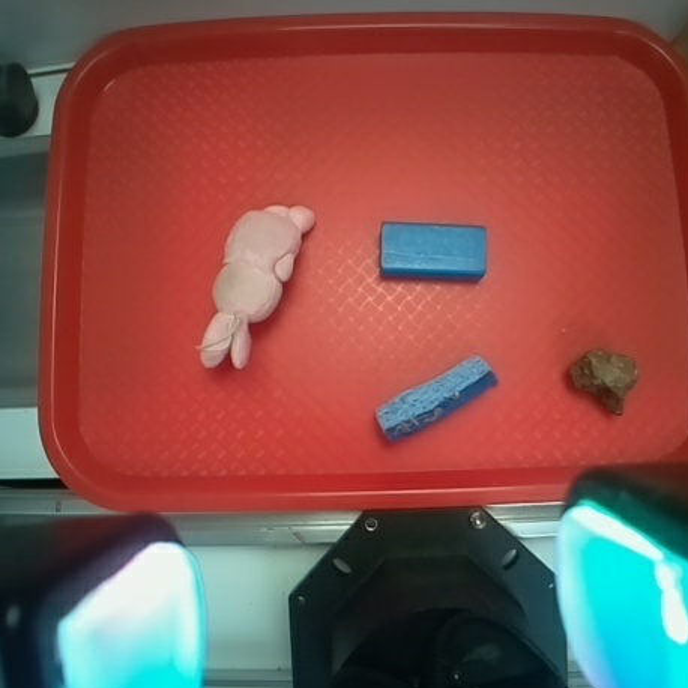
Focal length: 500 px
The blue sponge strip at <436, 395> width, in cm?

I'd estimate 2.3 centimetres.

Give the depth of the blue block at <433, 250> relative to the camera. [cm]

Roughly 29.7 centimetres.

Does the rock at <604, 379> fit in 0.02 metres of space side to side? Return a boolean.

False

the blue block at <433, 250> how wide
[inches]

That'd be about 1.3 inches.

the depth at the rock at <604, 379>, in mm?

Looks like 282 millimetres.

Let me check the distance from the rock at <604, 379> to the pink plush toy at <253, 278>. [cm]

Close to 20.9 centimetres.

